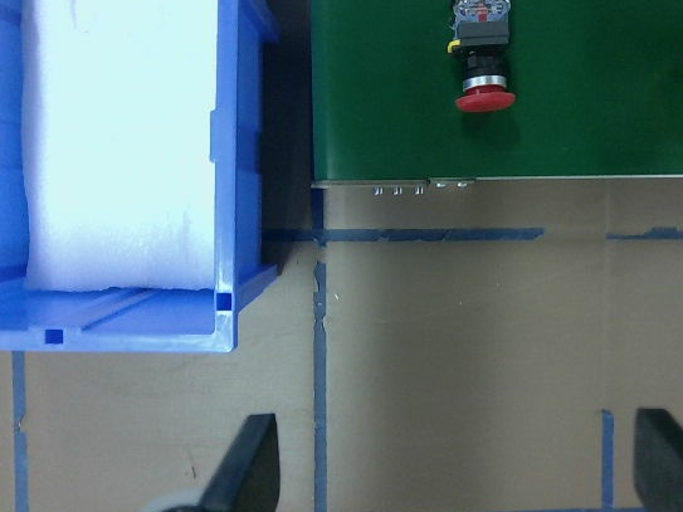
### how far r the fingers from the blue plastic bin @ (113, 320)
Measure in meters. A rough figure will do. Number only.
0.27

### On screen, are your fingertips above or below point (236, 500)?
above

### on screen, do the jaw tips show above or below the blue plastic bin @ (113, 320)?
below

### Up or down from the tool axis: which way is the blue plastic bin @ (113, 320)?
down

